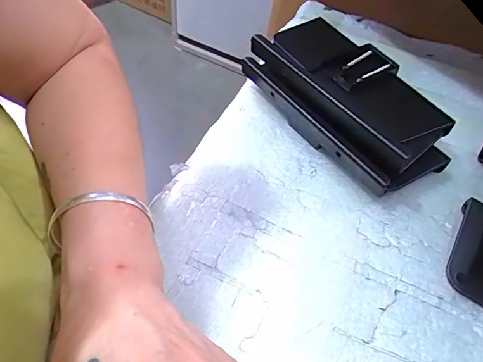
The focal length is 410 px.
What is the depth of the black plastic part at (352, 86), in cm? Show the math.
Opposite edges: (256, 35), (409, 166)
Actual size ≈ 17.3 cm
Size in pixels = sqrt((409 - 256)^2 + (166 - 35)^2) = 201 px
Depth = focal length * actual size / size in pixels = 410 * 17.3 / 201 = 35.3 cm
